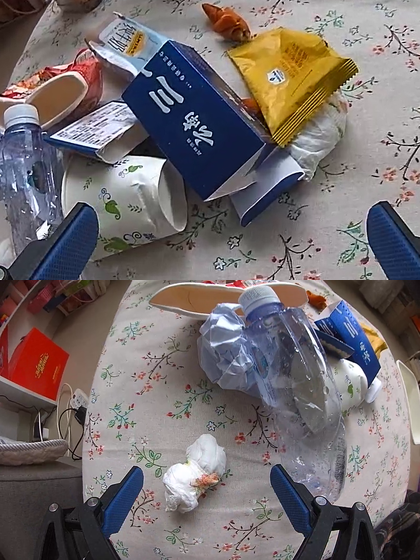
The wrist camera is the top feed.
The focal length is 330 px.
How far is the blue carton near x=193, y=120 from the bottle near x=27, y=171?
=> Approx. 0.133 metres
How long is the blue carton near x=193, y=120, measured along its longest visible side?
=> Approx. 0.114 metres
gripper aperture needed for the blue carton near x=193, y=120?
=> Approx. 0.059 metres
